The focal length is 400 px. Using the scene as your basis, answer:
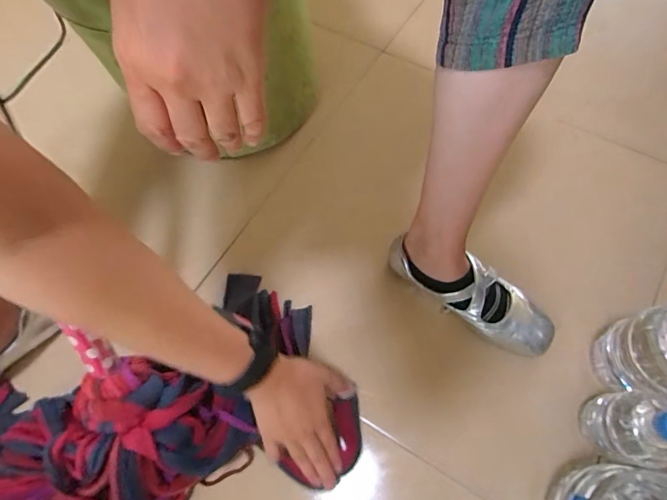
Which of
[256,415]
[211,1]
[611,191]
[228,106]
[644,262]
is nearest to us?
[211,1]

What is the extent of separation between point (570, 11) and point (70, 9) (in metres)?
0.510

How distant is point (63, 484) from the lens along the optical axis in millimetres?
487

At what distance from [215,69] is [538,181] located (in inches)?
28.02

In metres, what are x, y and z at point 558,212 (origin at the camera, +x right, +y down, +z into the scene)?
(0.425, -0.070, 0.723)

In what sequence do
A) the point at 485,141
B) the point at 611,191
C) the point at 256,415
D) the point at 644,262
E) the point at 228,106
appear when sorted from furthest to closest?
1. the point at 611,191
2. the point at 644,262
3. the point at 256,415
4. the point at 485,141
5. the point at 228,106

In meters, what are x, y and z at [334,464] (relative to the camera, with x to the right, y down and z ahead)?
(0.004, 0.275, 0.512)

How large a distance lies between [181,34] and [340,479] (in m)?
0.515

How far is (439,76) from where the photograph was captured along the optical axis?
14.74 inches

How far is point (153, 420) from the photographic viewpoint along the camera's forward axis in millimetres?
492

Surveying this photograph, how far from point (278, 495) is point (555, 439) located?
373 millimetres

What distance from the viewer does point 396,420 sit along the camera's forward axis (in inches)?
21.21

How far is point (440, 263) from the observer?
0.515 m

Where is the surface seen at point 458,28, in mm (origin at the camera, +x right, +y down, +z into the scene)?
(103, -179, 322)

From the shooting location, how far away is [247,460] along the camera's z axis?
0.532 meters

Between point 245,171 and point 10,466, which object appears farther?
point 245,171

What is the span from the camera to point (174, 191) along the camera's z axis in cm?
71.3

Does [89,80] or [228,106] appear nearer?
[228,106]

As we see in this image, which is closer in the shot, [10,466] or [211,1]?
[211,1]

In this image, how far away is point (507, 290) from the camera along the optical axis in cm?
54.7

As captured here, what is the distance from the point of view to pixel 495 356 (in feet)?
1.811

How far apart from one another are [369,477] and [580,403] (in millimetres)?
303

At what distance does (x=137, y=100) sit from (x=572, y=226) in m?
0.718
